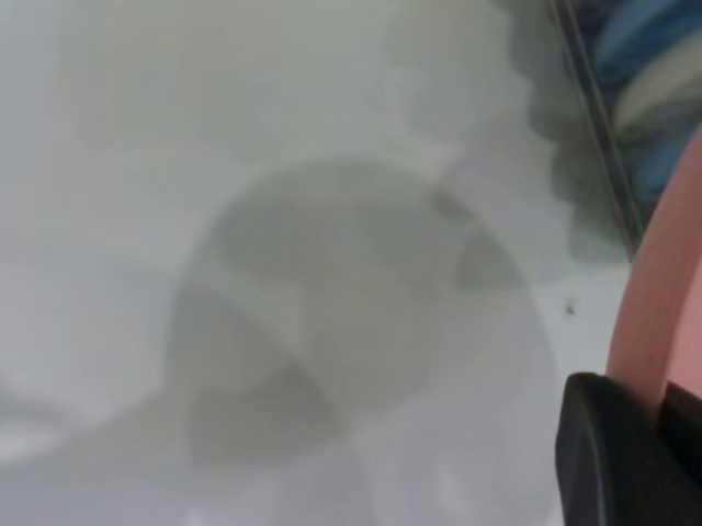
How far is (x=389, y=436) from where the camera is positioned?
0.911 feet

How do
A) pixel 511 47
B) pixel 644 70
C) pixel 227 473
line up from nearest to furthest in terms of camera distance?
pixel 227 473 → pixel 644 70 → pixel 511 47

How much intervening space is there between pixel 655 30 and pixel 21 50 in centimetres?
27.0

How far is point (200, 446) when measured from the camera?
0.231 metres

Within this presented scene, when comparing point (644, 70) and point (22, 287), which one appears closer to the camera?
point (22, 287)

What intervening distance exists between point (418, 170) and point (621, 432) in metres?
0.223

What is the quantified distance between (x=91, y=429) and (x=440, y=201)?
18.2cm

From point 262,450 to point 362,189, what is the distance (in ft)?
0.387

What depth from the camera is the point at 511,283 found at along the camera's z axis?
338 mm

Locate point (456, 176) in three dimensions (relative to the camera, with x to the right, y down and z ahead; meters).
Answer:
(0.048, -0.046, 0.328)

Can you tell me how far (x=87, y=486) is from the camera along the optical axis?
20.9cm

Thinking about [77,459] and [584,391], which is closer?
[584,391]

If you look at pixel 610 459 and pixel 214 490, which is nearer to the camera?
pixel 610 459

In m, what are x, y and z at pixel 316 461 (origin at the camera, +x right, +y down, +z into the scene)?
(-0.016, 0.073, 0.256)

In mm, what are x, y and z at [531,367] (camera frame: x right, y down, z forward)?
(86, 48, 335)

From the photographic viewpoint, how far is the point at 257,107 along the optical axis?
0.269 meters

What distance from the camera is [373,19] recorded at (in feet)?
1.031

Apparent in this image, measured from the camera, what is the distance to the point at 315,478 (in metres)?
0.255

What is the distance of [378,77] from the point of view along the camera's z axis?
1.018ft

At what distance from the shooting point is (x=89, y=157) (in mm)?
226

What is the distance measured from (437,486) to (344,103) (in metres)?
0.171

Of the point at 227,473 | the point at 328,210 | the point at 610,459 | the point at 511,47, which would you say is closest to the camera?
the point at 610,459

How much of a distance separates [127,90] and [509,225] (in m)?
0.195
